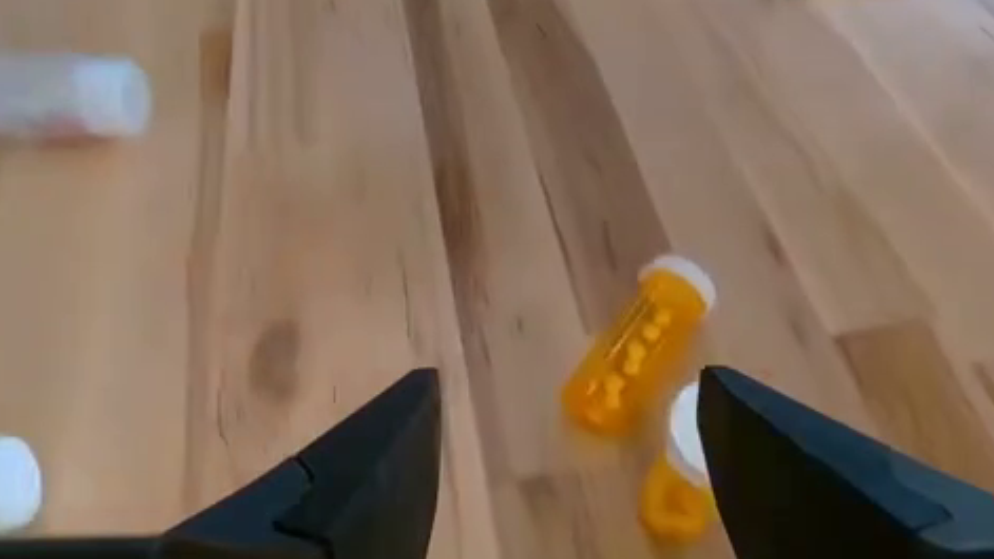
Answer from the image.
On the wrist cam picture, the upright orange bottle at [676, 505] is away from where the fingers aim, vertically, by 8 cm down.
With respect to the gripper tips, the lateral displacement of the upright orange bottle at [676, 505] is 4 cm right.
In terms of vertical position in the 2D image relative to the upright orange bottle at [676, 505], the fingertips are further up.
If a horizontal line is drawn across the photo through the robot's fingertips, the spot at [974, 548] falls below it.
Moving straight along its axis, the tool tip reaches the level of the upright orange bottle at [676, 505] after 7 cm.
